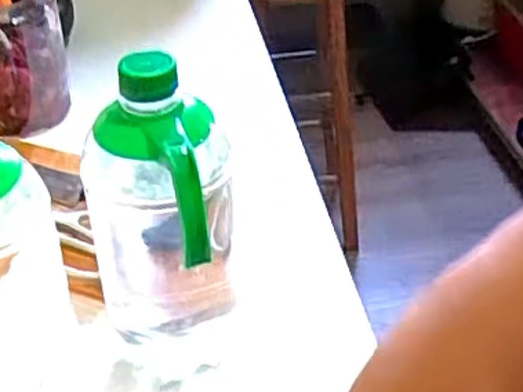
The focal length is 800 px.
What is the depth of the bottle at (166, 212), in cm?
61.8
